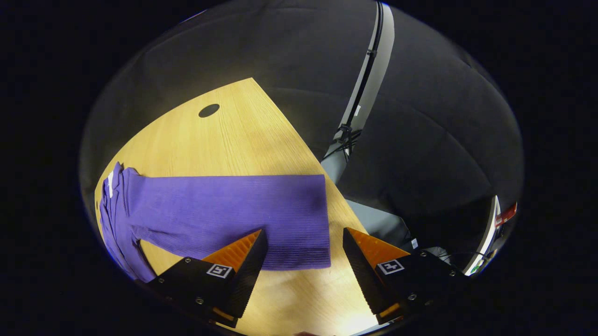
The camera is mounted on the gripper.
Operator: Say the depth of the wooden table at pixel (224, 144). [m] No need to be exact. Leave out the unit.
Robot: 0.21
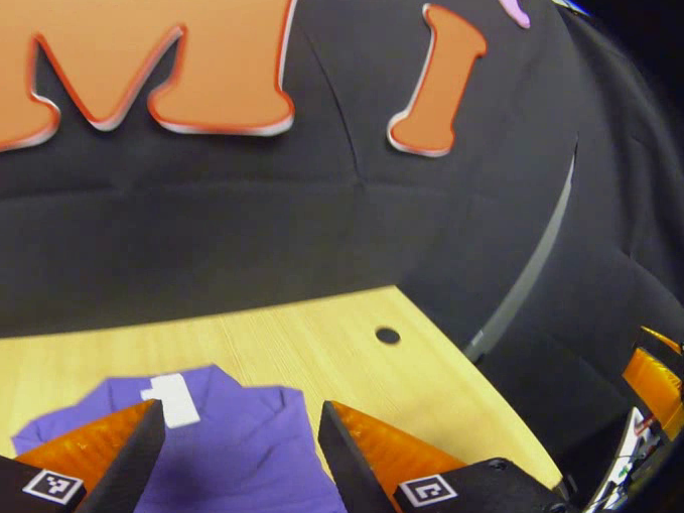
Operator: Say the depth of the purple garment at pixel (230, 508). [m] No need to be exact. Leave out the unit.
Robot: 0.24
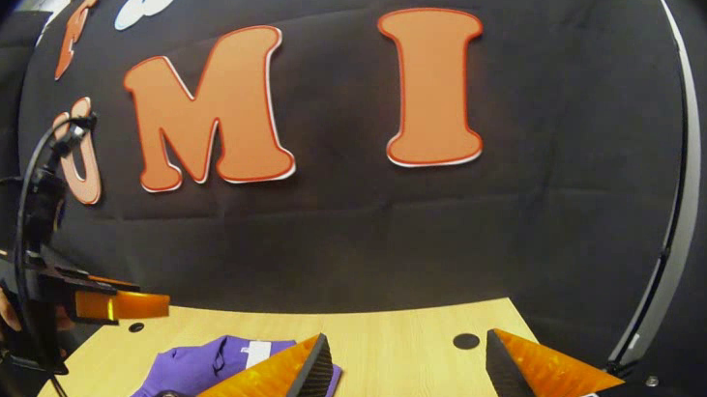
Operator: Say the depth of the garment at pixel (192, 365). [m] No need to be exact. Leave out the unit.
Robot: 0.48
